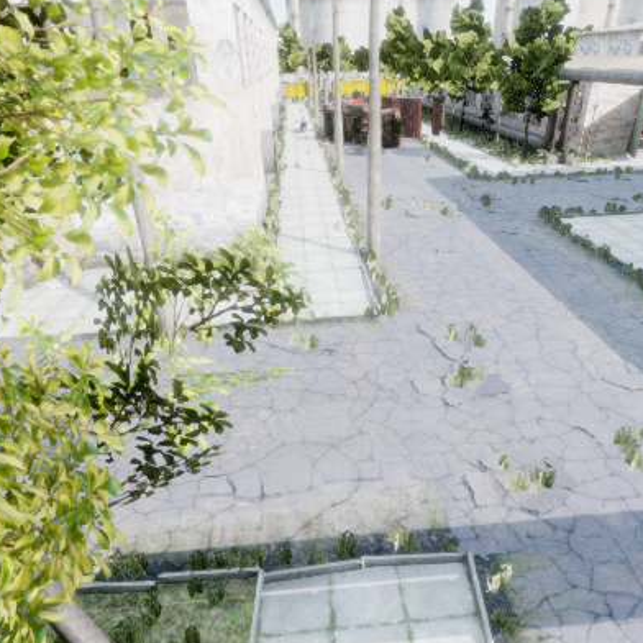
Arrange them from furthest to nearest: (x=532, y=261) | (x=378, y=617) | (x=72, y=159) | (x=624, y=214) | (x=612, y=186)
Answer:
(x=612, y=186)
(x=624, y=214)
(x=532, y=261)
(x=378, y=617)
(x=72, y=159)

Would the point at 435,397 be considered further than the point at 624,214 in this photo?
No

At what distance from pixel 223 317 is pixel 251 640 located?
10675 mm

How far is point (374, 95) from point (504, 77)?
1992 centimetres

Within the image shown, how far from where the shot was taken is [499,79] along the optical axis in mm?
34583

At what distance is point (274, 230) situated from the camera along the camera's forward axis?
79.5 ft

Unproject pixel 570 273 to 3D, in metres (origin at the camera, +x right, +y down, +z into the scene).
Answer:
(8.48, -1.56, 17.88)

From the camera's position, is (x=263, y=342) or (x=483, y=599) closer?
(x=483, y=599)

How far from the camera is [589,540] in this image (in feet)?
24.9

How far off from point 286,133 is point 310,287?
138 feet

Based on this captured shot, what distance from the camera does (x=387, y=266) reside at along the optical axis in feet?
63.3

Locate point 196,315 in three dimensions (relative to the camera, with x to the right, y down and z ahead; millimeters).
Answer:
(-3735, -76, 16148)

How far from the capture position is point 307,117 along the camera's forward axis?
2771 inches

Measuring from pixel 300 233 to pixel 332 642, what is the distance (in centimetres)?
1895

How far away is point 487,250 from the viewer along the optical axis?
67.1ft

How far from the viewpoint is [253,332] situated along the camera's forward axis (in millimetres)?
4529

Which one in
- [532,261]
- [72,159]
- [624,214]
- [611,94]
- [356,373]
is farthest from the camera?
[611,94]

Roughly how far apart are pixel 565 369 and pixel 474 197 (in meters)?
17.5

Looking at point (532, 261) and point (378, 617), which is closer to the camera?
point (378, 617)

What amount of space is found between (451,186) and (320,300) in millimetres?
17507

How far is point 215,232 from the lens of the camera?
66.5 feet

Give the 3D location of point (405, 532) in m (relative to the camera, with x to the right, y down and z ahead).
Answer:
(1.29, 3.22, 7.57)

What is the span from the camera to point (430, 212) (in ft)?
84.7
